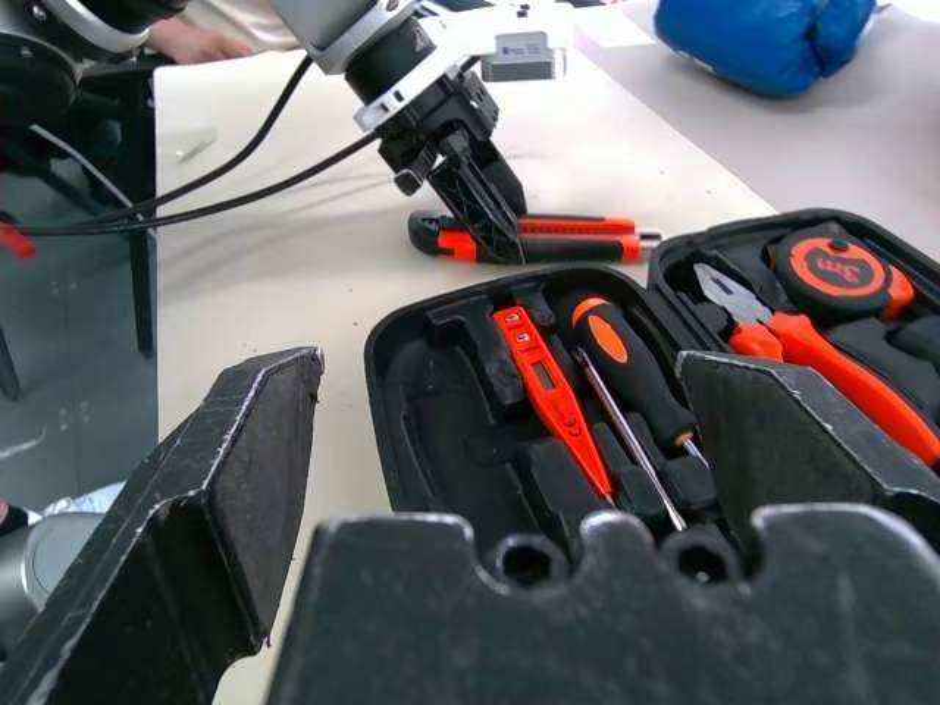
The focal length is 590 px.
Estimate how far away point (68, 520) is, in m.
0.352
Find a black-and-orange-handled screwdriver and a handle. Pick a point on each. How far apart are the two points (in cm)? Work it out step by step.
Black-and-orange-handled screwdriver: at (611, 344), depth ≈ 26.9 cm
Handle: at (808, 348), depth ≈ 26.4 cm
Difference across the image ≈ 8.8 cm
Depth difference = 26.9 − 26.4 = 0.5 cm
Straight-line distance = √(difference across the image² + depth difference²) = √(8.8² + 0.5²) = 8.8 cm
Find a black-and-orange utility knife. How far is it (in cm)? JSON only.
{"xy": [552, 238], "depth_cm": 34.3}
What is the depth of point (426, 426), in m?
0.250
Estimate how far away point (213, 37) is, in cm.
86.8
